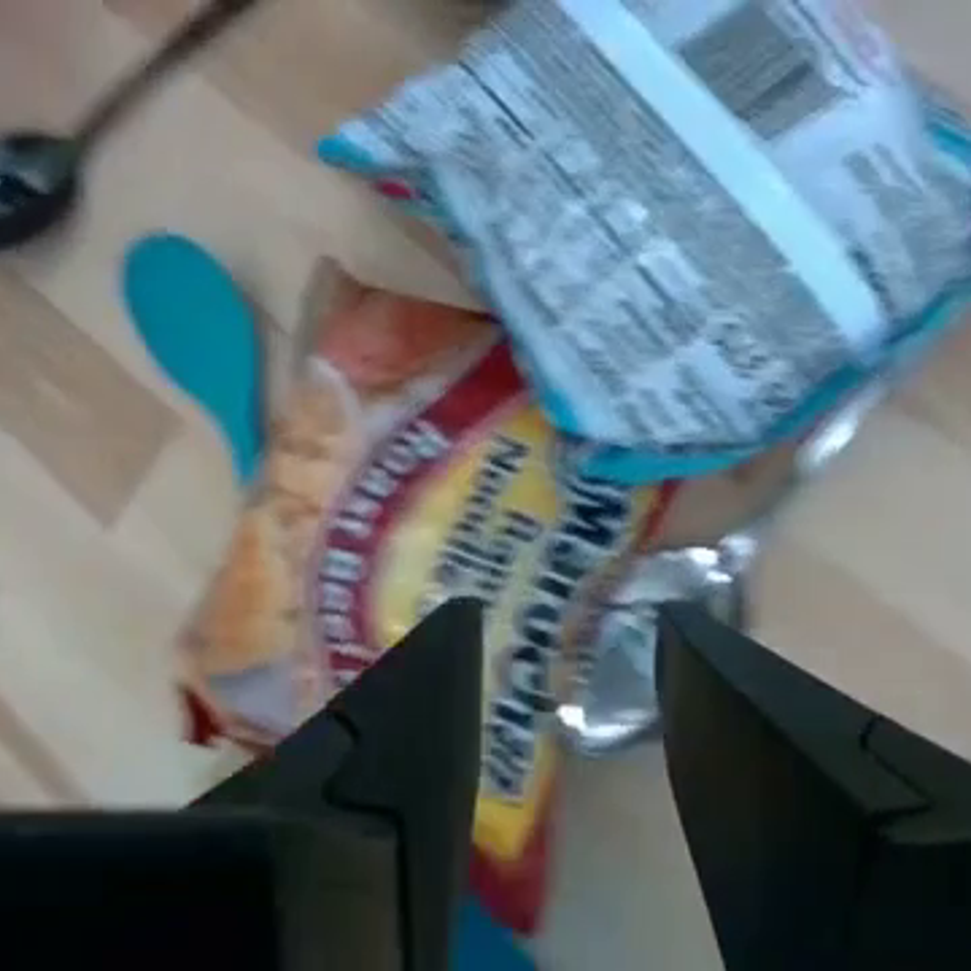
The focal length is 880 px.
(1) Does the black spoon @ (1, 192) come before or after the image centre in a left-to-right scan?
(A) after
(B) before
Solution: B
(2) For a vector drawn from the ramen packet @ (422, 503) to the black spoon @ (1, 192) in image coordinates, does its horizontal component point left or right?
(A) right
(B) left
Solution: B
